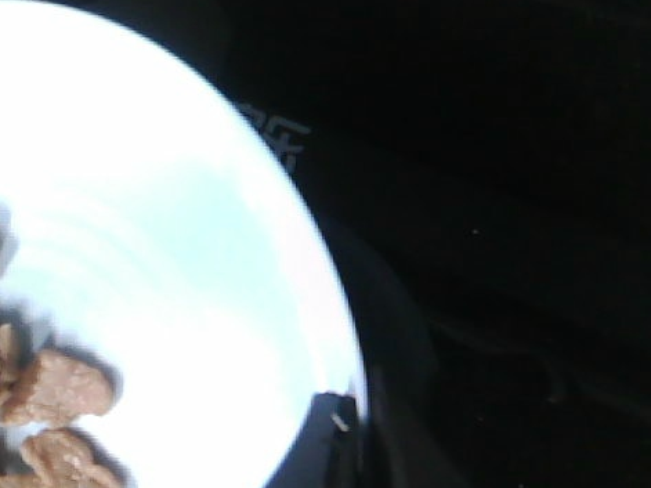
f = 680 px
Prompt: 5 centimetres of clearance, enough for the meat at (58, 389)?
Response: yes

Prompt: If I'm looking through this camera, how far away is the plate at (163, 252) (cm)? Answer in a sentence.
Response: From where the picture was taken, the plate at (163, 252) is about 13.6 centimetres away.

